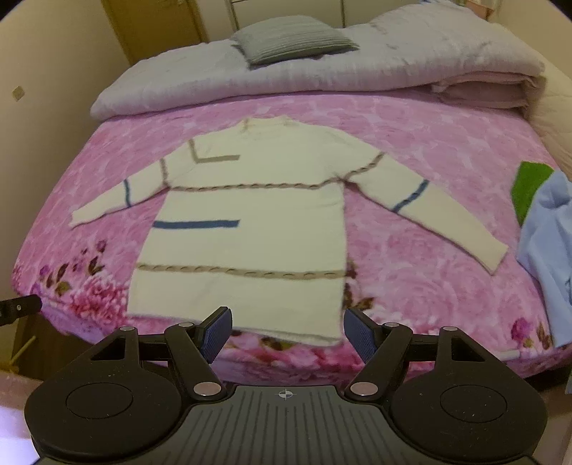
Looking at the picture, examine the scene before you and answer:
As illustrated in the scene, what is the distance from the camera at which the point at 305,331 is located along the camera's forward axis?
0.412 m

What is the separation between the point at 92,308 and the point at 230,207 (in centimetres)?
40.5

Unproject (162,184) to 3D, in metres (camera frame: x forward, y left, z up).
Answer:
(0.680, 0.343, 0.177)

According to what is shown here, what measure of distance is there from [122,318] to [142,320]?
0.056m

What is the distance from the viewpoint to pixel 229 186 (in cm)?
62.7

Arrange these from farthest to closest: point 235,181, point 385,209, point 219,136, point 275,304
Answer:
point 219,136 → point 235,181 → point 385,209 → point 275,304

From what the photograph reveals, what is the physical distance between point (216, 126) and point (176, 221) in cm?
39.1

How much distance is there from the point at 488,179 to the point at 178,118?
1.029m

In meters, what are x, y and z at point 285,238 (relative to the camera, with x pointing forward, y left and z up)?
(0.516, 0.000, 0.020)

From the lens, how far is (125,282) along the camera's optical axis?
523 millimetres

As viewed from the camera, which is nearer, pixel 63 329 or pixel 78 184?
pixel 63 329

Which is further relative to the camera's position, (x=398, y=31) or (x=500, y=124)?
(x=398, y=31)

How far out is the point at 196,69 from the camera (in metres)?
0.861

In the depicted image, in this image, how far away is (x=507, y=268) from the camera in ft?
1.315

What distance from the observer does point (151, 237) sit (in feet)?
1.875

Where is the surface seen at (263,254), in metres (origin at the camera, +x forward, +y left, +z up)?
(0.499, 0.041, -0.012)

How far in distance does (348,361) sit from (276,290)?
16.9 centimetres

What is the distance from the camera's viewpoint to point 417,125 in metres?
0.657

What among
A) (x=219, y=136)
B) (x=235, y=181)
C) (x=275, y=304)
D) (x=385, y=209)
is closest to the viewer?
(x=275, y=304)

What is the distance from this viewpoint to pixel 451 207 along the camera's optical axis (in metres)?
0.501

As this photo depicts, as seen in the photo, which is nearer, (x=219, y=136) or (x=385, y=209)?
(x=385, y=209)

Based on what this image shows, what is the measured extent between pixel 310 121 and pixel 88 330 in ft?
2.732

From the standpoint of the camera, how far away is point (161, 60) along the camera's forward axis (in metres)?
1.030
